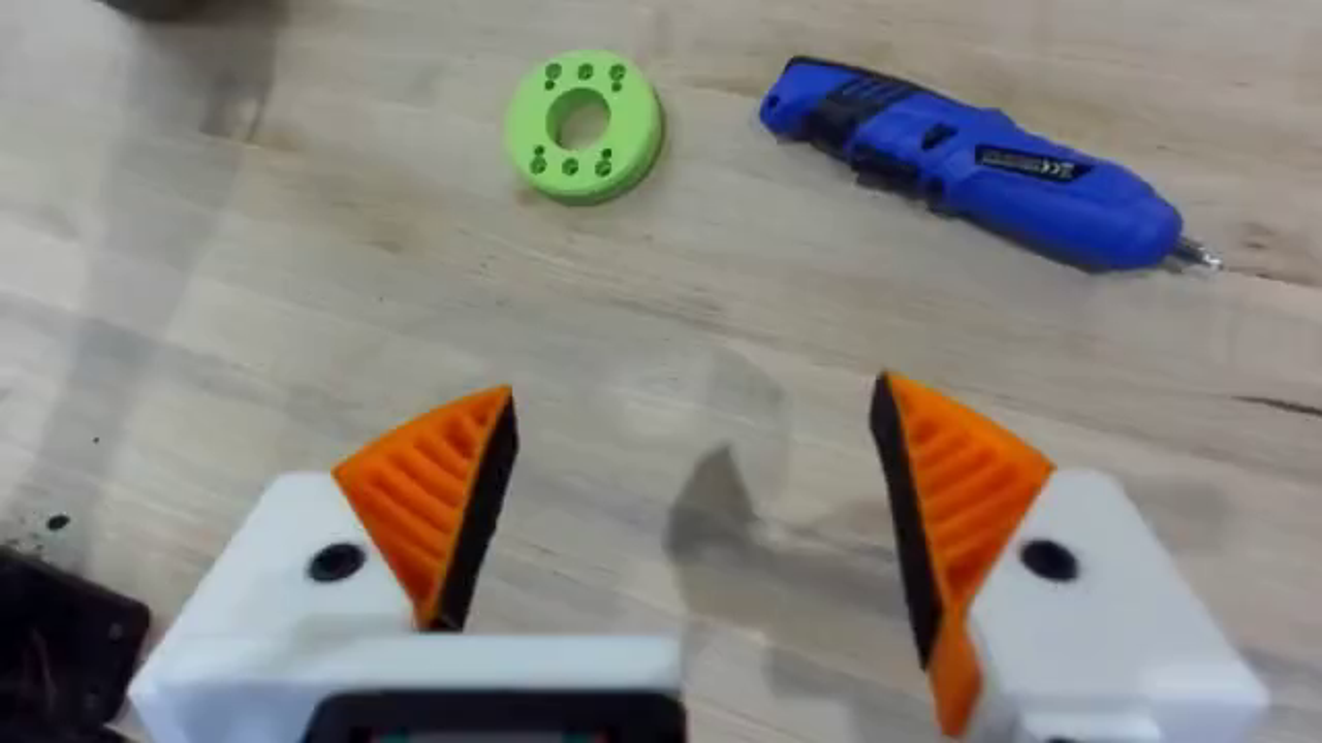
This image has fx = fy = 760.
For my depth test, please say which of the green disc at pixel <585, 126> and the screwdriver at pixel <971, 159> is the farther object.
green disc

I'd like to know the width of the screwdriver at pixel <971, 159>. (in cm)
5.1

Looking at this picture, how long is the screwdriver at pixel <971, 159>? (in cm)
23.3

Using depth, how far is the screwdriver at pixel <971, 159> from the green disc at pixel <585, 126>? (in cm)
21.5

